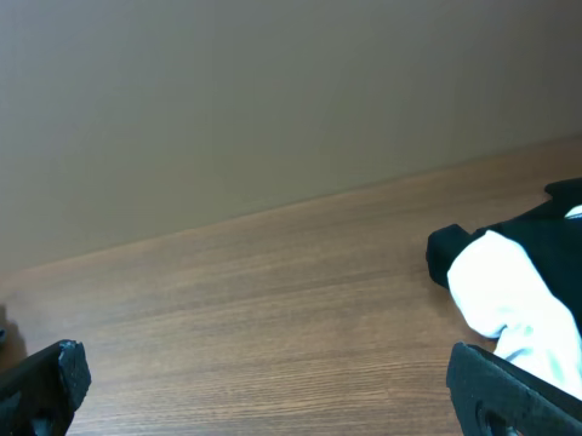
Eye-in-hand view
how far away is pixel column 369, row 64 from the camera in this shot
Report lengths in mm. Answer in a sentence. The depth of pixel column 369, row 64 is 528 mm.
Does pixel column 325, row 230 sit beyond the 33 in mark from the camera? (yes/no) no
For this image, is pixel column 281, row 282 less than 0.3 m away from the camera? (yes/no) no
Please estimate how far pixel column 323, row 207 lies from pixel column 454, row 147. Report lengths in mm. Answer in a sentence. distance from pixel column 323, row 207 to pixel column 454, row 147 is roughly 206 mm
